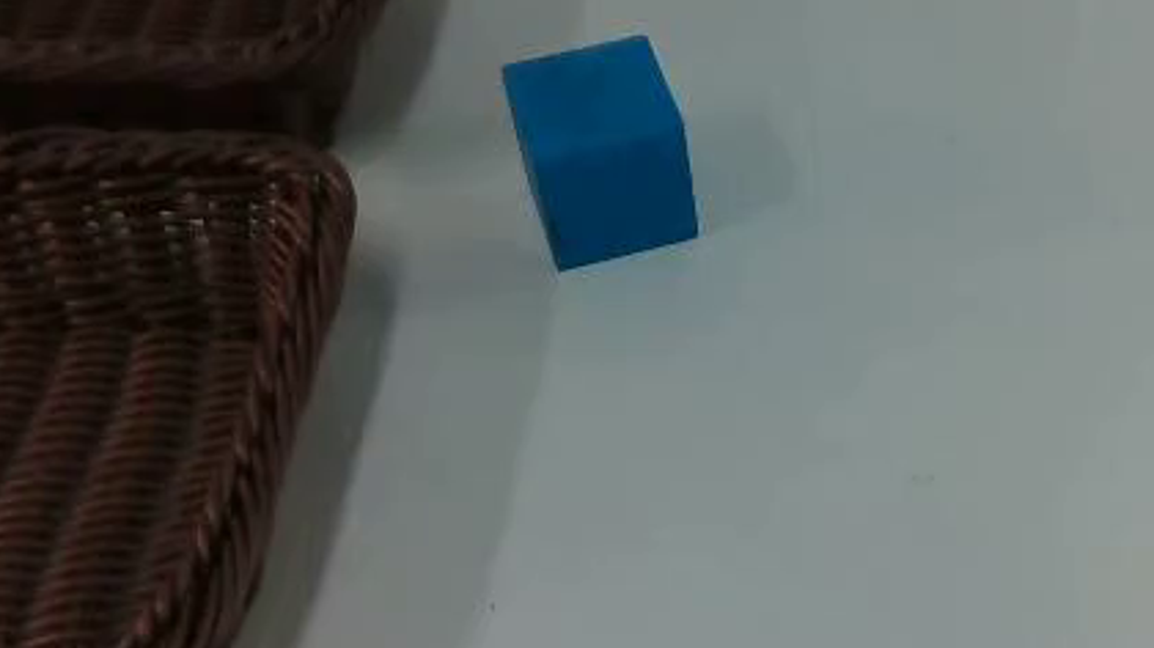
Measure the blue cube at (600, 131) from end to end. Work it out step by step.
Physical span ≈ 6.8 cm
Opposite edges: (580, 49), (631, 254)
Span in the image = sqrt((631 - 580)^2 + (254 - 49)^2) = 211 px
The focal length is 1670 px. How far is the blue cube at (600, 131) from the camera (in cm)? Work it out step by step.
Depth = focal length * physical span / span in the image = 1670 * 6.8 / 211 = 53.8 cm
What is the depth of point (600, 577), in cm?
46.9
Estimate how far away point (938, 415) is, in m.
0.502
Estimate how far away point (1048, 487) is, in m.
0.483
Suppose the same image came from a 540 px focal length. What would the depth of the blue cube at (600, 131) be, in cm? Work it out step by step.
Depth = focal length * physical span / span in the image = 540 * 6.8 / 211 = 17.4 cm
